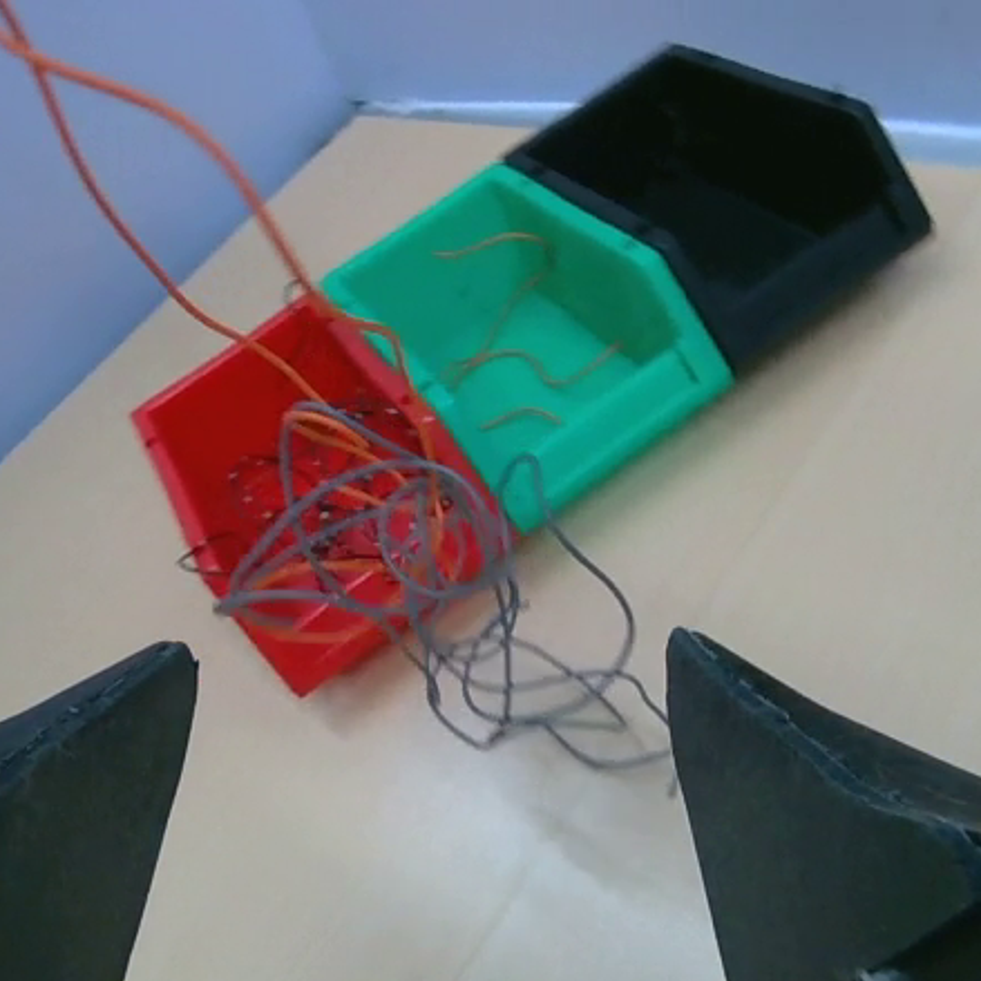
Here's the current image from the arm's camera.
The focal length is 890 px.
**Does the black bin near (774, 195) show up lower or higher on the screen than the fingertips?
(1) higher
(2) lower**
(1) higher

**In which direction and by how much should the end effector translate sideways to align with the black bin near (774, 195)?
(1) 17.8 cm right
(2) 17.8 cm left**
(1) 17.8 cm right

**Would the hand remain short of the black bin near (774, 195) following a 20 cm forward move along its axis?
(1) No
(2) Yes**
(2) Yes

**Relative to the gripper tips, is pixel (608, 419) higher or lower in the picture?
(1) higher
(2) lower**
(1) higher

